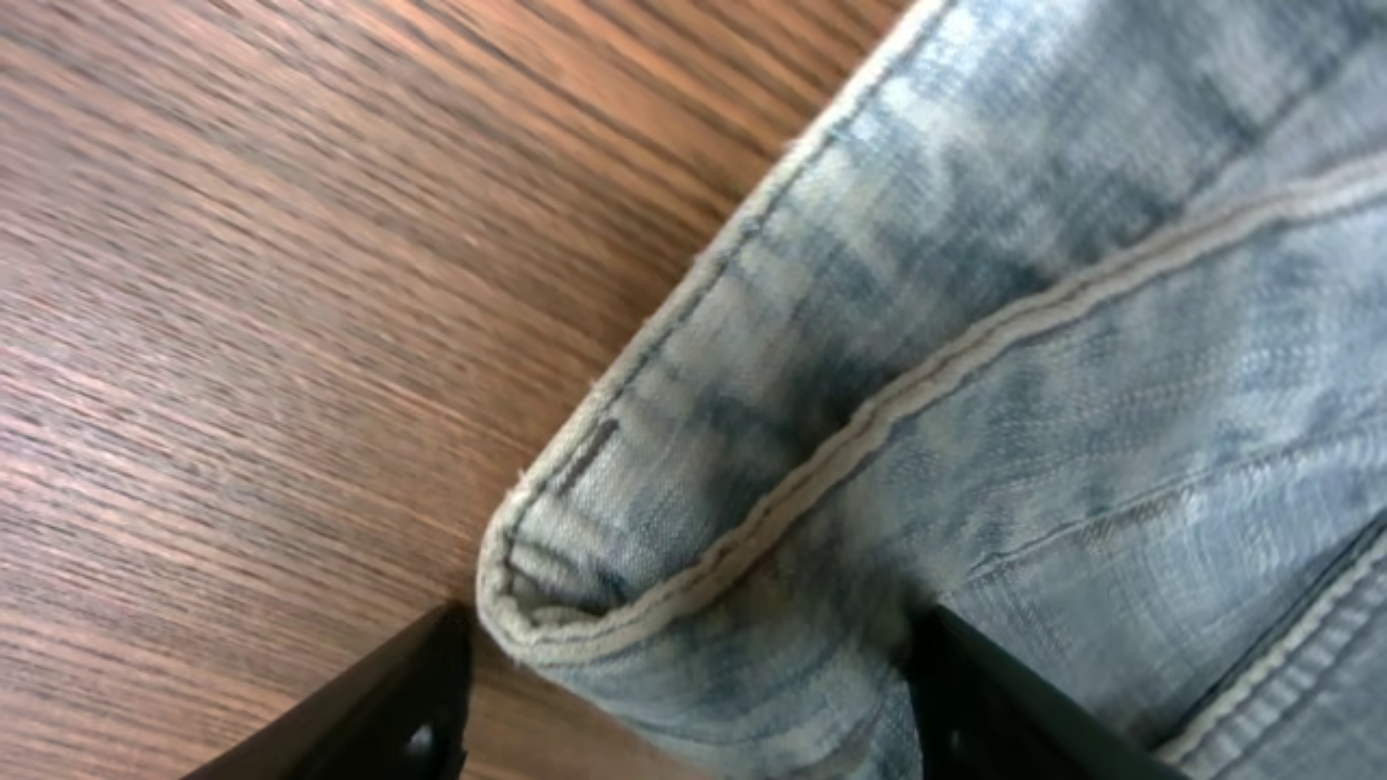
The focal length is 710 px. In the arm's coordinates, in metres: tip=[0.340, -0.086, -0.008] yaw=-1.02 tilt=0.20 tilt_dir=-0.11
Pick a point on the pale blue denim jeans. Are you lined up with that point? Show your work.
Pale blue denim jeans: at (993, 391)
Spot straight below the gripper: (687, 640)
Offset right in the picture: about 0.041 m
Offset up in the picture: about 0.034 m
Picture right, in the arm's axes = (cos(yaw), sin(yaw)) = (cos(-1.02), sin(-1.02)) = (0.523, -0.852)
Picture up, in the arm's axes = (-sin(yaw), cos(yaw)) = (0.852, 0.523)
Move = offset right * picture right + offset up * picture up = 0.041 * (0.523, -0.852) + 0.034 * (0.852, 0.523) = (0.050, -0.017) m
Target = tip + move = (0.340, -0.086) + (0.050, -0.017) = (0.390, -0.103) m
Length of the move = sqrt(0.050^2 + (-0.017)^2) = 0.053 m
Lined up (within 0.02 m)? 0.053 >= 0.02, so no
